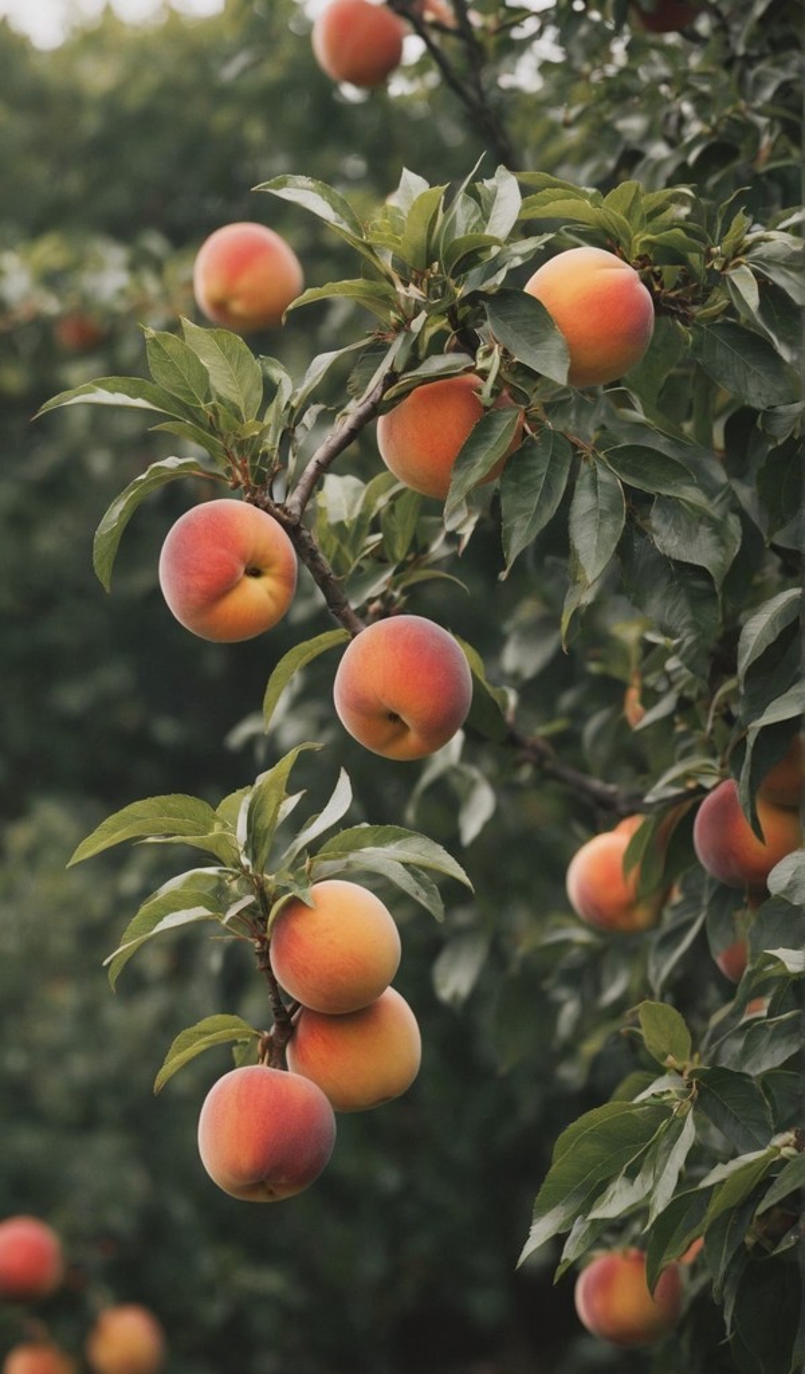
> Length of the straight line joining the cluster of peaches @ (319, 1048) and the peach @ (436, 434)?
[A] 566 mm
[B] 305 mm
B
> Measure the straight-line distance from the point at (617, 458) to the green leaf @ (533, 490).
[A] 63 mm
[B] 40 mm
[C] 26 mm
A
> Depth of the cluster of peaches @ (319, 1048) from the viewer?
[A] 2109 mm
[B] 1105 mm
B
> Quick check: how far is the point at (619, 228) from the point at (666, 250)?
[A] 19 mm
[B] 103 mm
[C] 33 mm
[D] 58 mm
C
